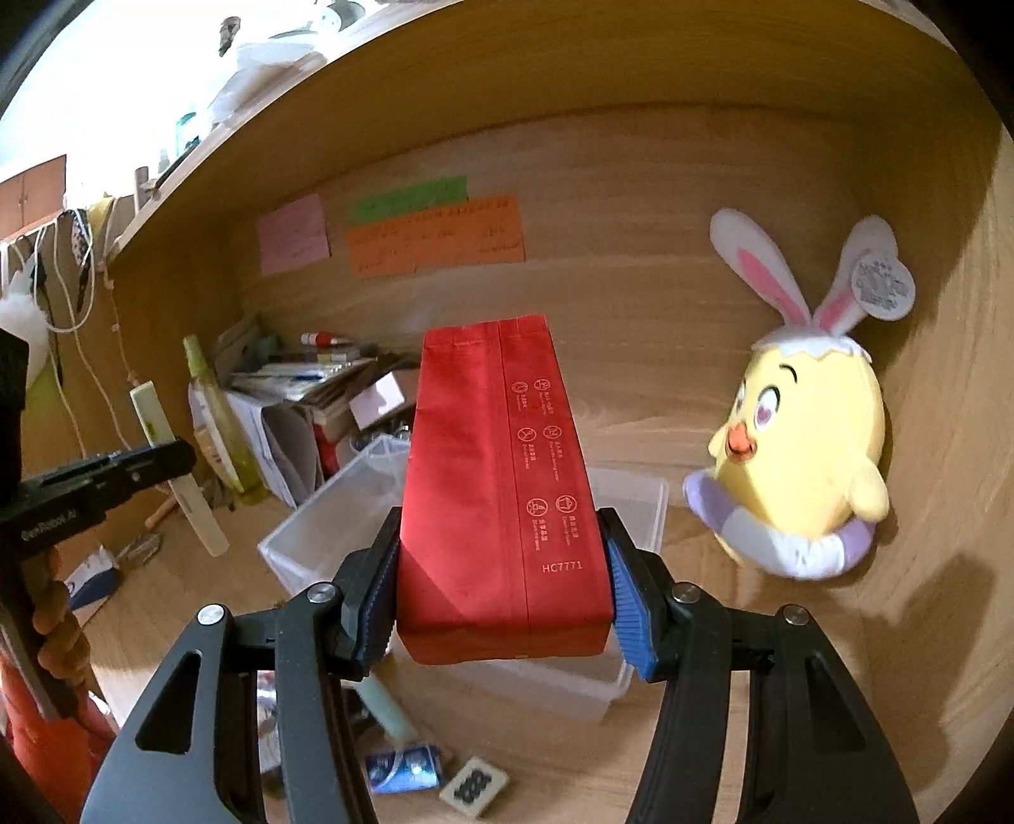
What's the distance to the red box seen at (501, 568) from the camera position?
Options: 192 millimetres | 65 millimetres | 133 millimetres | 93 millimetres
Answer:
93 millimetres
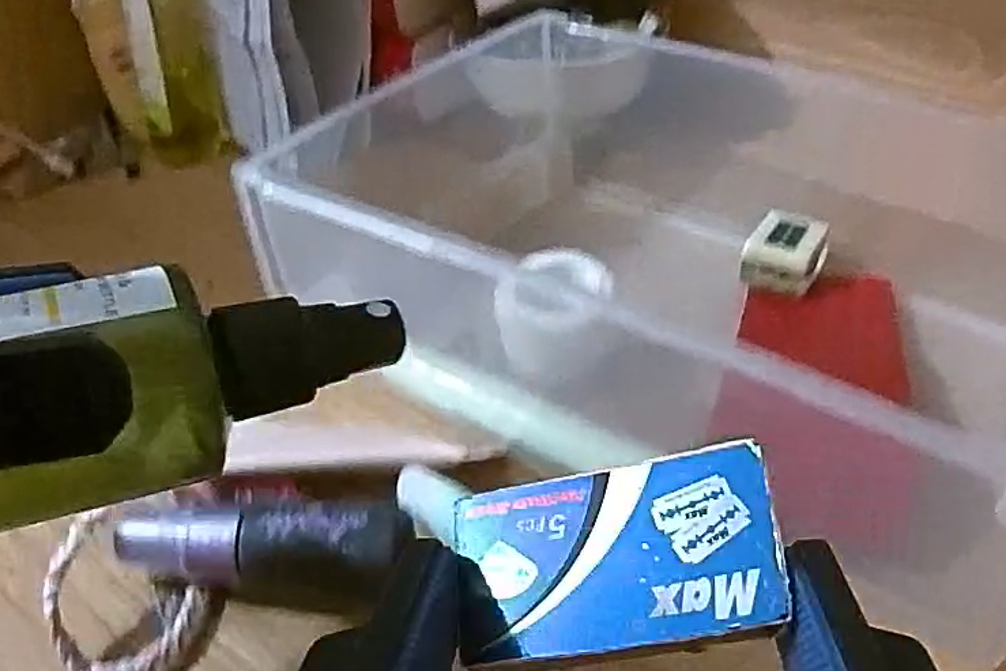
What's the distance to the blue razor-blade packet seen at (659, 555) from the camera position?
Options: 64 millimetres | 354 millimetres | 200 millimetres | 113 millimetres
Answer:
113 millimetres
